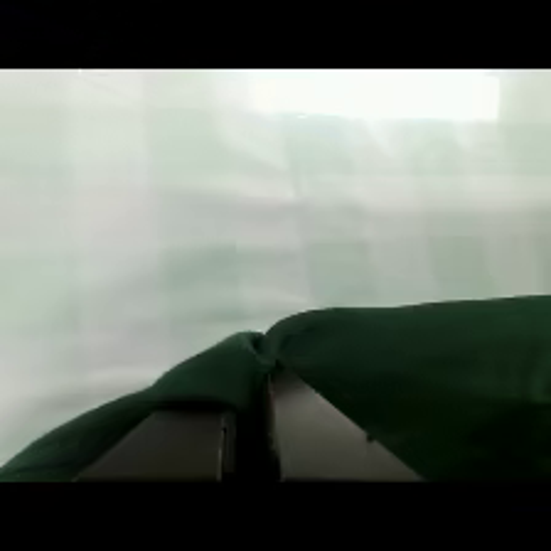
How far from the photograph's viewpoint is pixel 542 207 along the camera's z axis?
37.3cm

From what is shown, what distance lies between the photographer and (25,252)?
270 mm

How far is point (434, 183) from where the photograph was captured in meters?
0.353

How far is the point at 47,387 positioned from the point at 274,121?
0.186m

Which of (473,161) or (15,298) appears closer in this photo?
(15,298)

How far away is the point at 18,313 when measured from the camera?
26.1 centimetres

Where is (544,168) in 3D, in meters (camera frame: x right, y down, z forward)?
(0.187, -0.076, 0.385)

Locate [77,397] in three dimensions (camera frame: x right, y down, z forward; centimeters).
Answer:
(-7.8, 4.9, 25.7)

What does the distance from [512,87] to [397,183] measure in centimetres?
13.1

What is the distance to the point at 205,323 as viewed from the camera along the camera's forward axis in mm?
284

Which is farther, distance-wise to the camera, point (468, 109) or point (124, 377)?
point (468, 109)

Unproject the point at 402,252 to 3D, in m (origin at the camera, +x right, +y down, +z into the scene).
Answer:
(0.081, -0.018, 0.331)

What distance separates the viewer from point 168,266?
288mm

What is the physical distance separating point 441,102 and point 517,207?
0.082 metres

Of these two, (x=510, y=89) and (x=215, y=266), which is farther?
(x=510, y=89)

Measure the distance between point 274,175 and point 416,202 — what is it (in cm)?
8.8

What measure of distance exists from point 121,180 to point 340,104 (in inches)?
5.58

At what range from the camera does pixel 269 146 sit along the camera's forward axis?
32.7cm

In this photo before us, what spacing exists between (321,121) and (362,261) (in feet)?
0.287

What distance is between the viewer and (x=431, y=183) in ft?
1.157

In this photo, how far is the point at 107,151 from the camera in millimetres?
297
